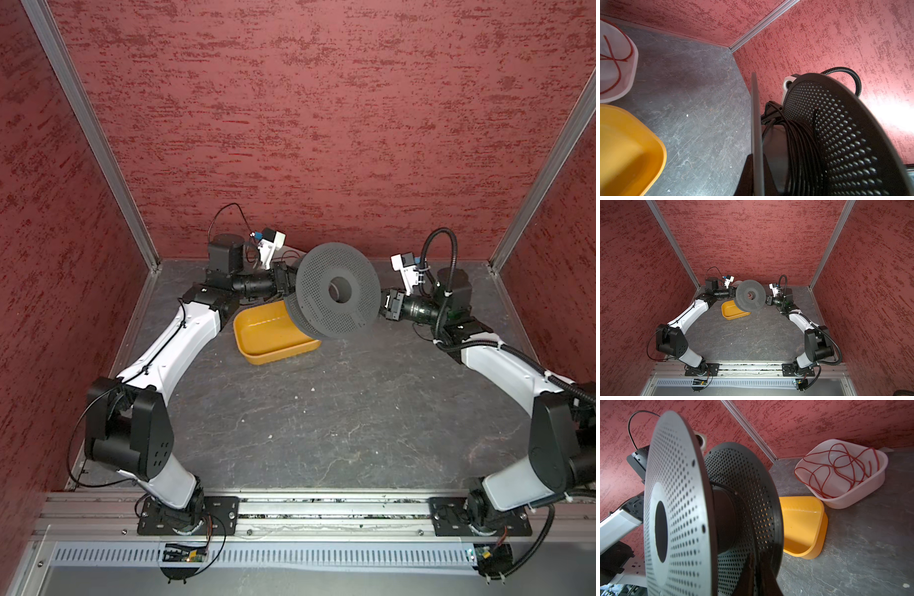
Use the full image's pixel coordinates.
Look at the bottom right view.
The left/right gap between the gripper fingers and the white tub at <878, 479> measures 0.28 meters right.
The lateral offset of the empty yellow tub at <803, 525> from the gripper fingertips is 0.16 meters right.
